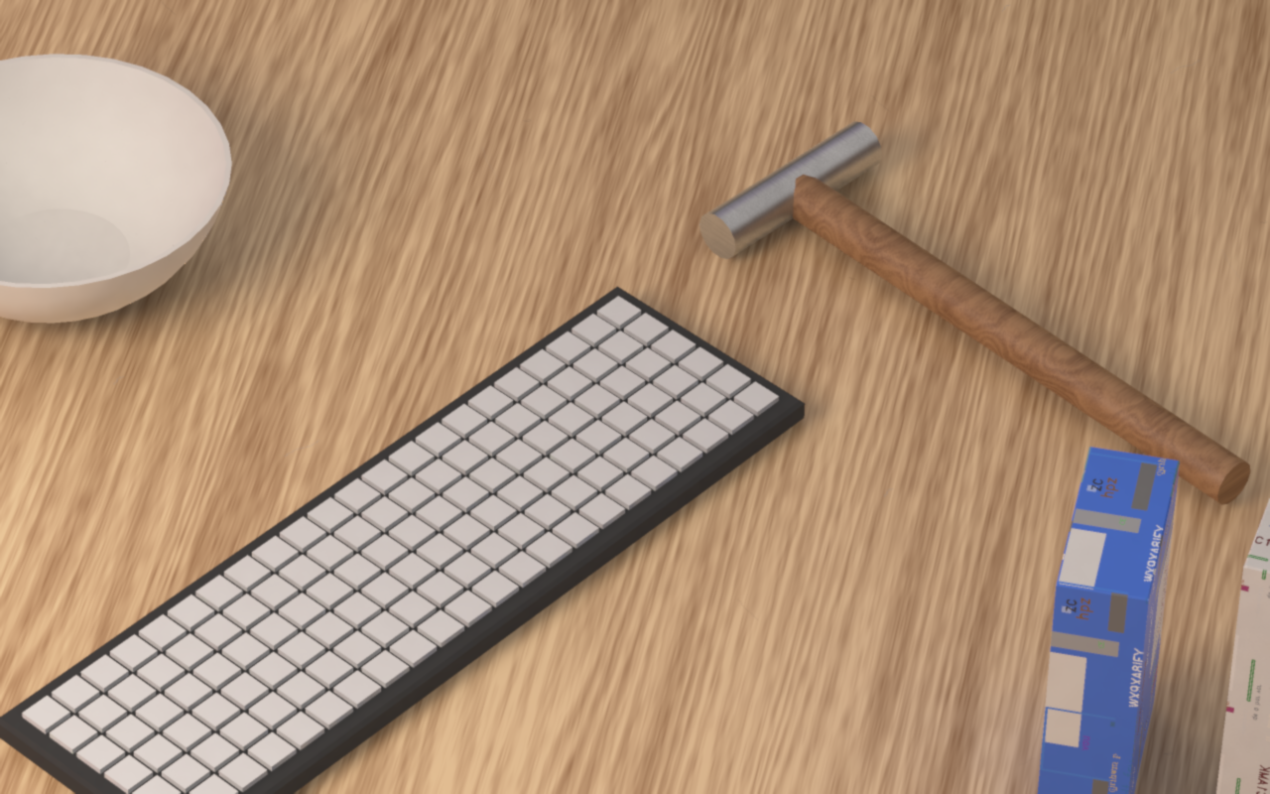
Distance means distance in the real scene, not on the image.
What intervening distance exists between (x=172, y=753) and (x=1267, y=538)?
529mm

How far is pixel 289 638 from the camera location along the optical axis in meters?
2.709

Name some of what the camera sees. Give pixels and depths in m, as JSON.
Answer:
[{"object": "box", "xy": [1108, 624], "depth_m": 2.541}]

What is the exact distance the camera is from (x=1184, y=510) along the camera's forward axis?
2804mm

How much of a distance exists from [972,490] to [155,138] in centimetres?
48.1

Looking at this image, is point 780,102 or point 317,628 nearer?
point 317,628

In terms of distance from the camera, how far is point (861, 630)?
2.738 m

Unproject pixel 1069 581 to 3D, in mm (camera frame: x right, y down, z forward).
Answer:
(196, 83, 2533)

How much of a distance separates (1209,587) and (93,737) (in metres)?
0.554

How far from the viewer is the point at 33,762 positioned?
104.82 inches

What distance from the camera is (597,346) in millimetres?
2868

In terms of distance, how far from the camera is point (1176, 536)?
279.0 centimetres

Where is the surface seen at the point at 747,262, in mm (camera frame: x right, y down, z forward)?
(59, -70, 2939)

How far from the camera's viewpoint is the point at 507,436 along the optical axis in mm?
2813

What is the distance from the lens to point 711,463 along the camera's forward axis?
9.202 feet

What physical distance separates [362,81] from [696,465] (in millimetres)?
364

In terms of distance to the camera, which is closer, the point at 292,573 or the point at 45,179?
the point at 292,573

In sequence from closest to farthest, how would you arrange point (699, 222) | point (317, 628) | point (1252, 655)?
point (1252, 655) < point (317, 628) < point (699, 222)
